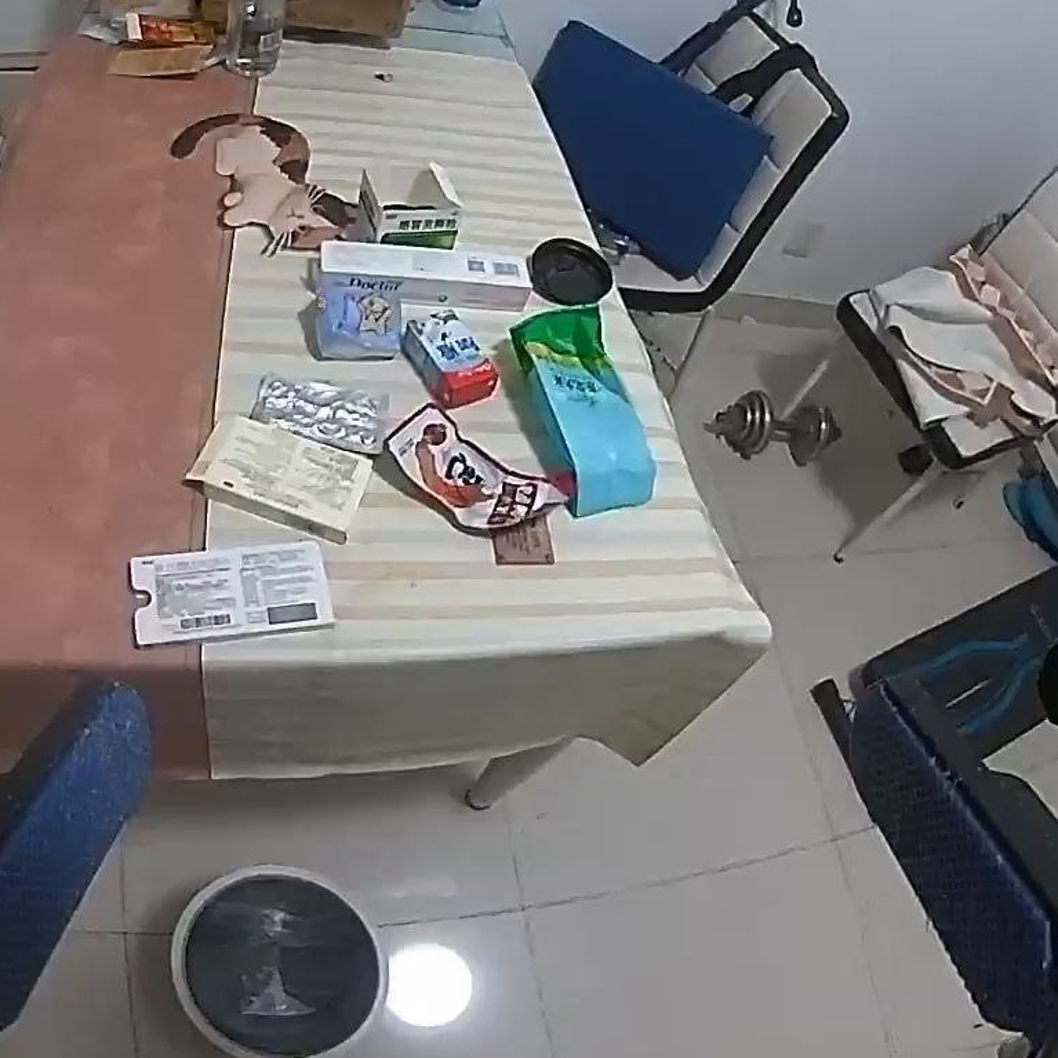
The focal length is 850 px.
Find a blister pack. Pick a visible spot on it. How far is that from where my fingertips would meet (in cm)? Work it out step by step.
Where the fingertips would meet: at (496, 655), depth ≈ 13.1 cm
Blister pack: at (317, 413), depth ≈ 73.5 cm
Ahead = object depth - fingertip depth = 73.5 - 13.1 = 60.4 cm
Right of the fingertips ≈ -15.8 cm
Down from the fingertips ≈ -5.4 cm
Distance = sqrt(ahead^2 + right^2 + down^2) = sqrt(60.4^2 + (-15.8)^2 + (-5.4)^2) = 62.7 cm
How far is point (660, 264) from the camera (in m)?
1.529
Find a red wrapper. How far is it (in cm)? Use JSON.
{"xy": [473, 472], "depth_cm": 72.4}
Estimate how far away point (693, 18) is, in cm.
147.0
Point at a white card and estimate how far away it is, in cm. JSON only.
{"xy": [232, 596], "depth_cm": 60.1}
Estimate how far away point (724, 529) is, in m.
1.778
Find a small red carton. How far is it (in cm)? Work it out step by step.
Pixel: (448, 357)
Opposite edges: (422, 315), (476, 401)
Size in the image = sqrt((476 - 422)^2 + (401 - 315)^2) = 102 px
True size ≈ 10.0 cm
Depth = focal length * true size / size in the image = 850 * 10.0 / 102 = 83.3 cm
